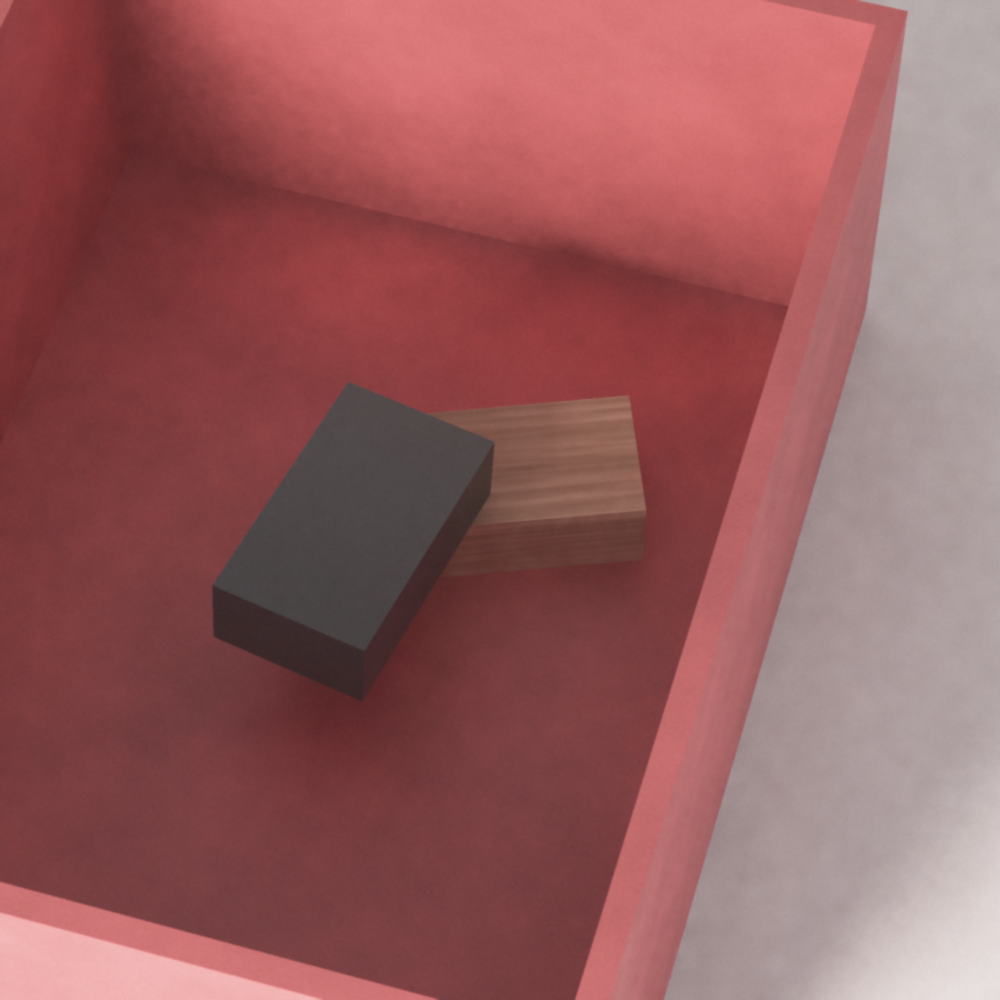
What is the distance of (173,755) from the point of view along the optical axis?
1.210m

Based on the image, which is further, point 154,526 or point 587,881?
point 154,526

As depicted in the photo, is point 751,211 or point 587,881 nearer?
point 587,881

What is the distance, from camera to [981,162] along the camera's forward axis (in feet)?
4.442

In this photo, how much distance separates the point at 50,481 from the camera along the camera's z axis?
127.2cm

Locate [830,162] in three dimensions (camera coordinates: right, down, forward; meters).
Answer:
(0.117, -0.120, 1.237)

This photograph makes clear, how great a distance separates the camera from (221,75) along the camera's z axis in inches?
51.07

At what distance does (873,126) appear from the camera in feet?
3.767

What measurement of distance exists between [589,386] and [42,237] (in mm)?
208

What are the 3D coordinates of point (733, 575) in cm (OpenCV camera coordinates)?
(7.0, 2.3, 105.3)

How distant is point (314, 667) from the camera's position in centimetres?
117.2

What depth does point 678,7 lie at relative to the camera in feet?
3.910

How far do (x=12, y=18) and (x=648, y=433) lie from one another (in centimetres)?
27.9

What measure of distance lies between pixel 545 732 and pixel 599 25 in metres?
0.246

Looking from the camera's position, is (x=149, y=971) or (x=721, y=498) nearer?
(x=149, y=971)

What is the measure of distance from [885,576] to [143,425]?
277 mm

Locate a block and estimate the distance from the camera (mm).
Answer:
(353, 540), 1177 mm

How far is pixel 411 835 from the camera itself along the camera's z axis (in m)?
1.193
